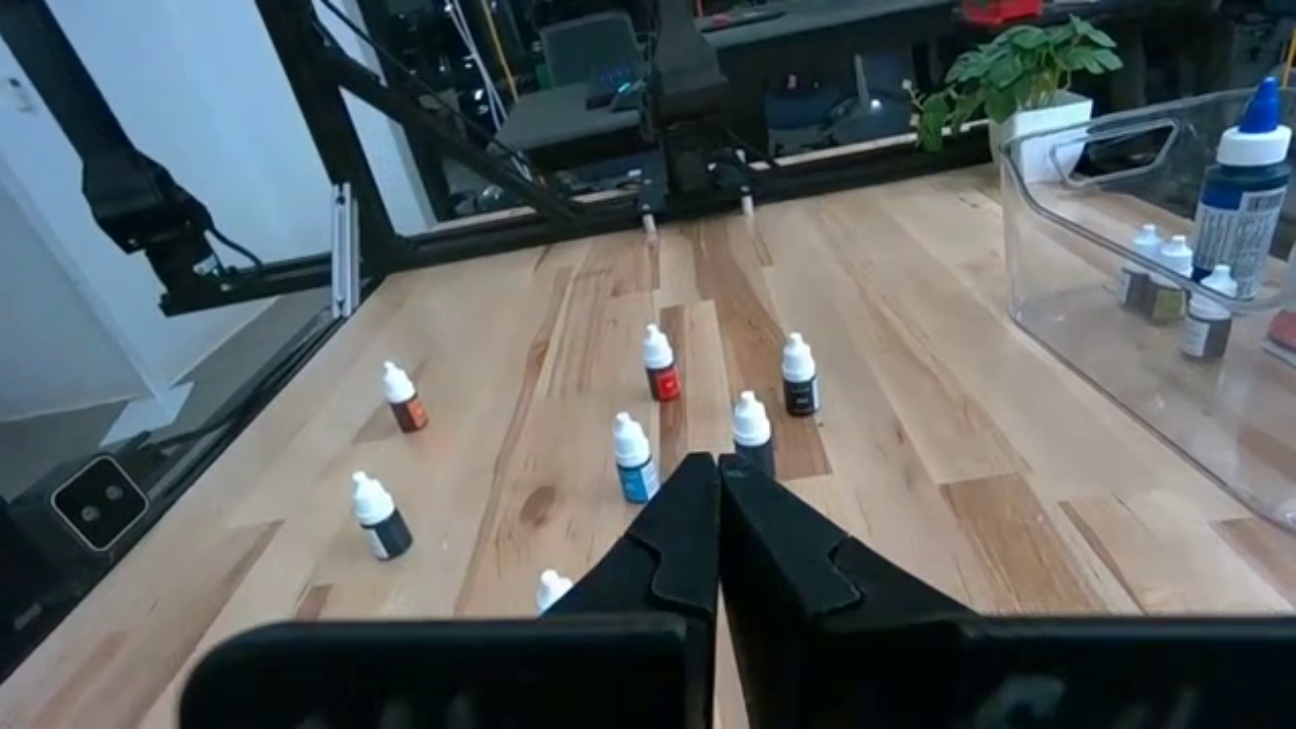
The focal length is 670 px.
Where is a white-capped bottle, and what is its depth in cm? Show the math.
Location: (798, 361)
Endpoints: (797, 332), (803, 415)
Span in pixels = sqrt((803 - 797)^2 + (415 - 332)^2) = 83 px
True span ≈ 4.7 cm
Depth = focal length * true span / span in pixels = 670 * 4.7 / 83 = 37.9 cm
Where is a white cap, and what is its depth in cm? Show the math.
Location: (750, 412)
Endpoints: (752, 391), (752, 446)
Span in pixels = 446 - 391 = 55 px
True span ≈ 2.7 cm
Depth = focal length * true span / span in pixels = 670 * 2.7 / 55 = 32.9 cm
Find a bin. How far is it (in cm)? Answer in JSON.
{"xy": [1218, 406], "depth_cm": 31.2}
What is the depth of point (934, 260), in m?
0.52
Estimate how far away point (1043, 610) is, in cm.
24.3
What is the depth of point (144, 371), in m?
2.41
